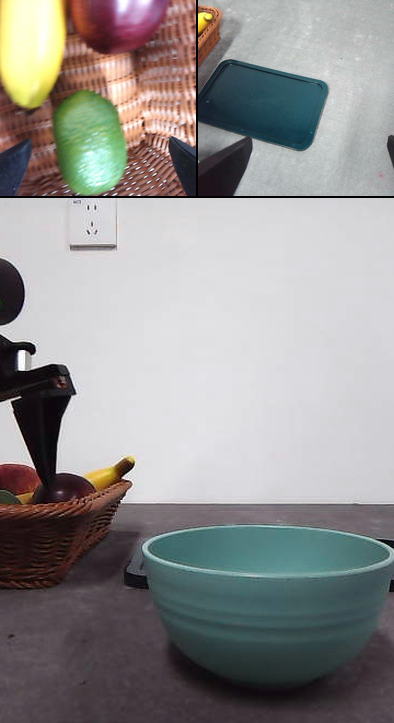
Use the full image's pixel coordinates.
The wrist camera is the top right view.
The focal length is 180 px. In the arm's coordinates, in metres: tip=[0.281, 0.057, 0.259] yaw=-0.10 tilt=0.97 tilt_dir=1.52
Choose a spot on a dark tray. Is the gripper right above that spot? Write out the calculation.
Dark tray: at (261, 102)
Spot straight below the gripper: (327, 191)
Offset right in the image: about -0.141 m
Offset up in the image: about 0.169 m
Image right, in the arm's axes = (cos(yaw), sin(yaw)) = (cos(-0.10), sin(-0.10)) = (0.995, -0.100)
Image up, in the arm's axes = (-sin(yaw), cos(yaw)) = (0.100, 0.995)
Move = offset right * image right + offset up * image up = -0.141 * (0.995, -0.100) + 0.169 * (0.100, 0.995) = (-0.123, 0.182) m
Goal = tip + move = (0.281, 0.057) + (-0.123, 0.182) = (0.158, 0.239) m
Distance to move = sqrt((-0.123)^2 + 0.182^2) = 0.220 m
Lined up (within 0.02 m)? 0.220 >= 0.02, so no
